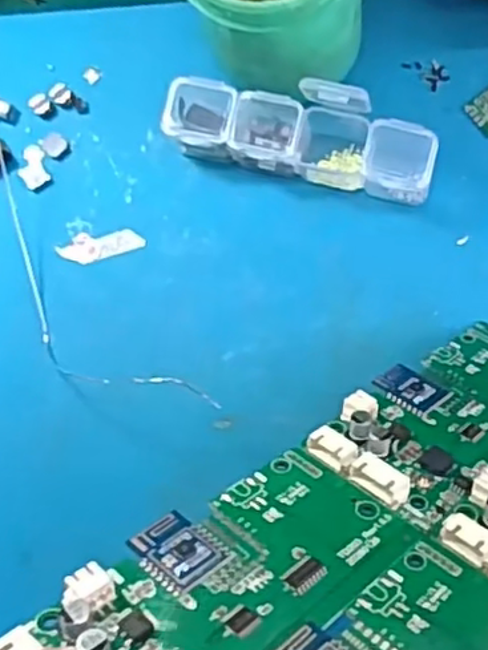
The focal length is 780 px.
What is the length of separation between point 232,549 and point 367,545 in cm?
3.4

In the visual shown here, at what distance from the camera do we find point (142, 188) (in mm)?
318

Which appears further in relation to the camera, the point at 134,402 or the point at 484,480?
the point at 134,402

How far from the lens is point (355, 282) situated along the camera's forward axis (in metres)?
0.293

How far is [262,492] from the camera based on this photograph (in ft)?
0.688

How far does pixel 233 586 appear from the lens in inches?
7.23

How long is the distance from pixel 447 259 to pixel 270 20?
0.105 m

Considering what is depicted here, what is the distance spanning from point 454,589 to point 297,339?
12.9 centimetres

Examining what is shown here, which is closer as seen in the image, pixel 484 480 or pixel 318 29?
pixel 484 480

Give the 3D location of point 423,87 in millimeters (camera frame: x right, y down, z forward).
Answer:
(71, -93, 303)

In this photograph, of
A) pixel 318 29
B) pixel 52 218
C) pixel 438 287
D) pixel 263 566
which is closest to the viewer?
pixel 263 566

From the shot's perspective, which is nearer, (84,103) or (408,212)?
(408,212)

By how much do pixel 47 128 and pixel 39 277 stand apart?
0.060m

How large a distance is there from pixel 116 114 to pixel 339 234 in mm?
102

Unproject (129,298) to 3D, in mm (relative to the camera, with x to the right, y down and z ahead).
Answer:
(-42, -10, 311)

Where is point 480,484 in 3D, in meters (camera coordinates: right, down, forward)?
(0.065, 0.044, 0.205)

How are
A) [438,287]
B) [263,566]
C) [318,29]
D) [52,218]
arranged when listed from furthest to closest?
1. [52,218]
2. [438,287]
3. [318,29]
4. [263,566]

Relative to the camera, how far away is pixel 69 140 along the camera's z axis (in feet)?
1.067

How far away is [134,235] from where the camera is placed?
315mm

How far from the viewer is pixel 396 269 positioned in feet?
0.957

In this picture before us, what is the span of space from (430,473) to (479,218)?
11.8 centimetres

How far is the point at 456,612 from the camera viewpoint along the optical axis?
6.97 inches

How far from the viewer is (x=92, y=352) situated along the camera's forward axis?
1.012 feet
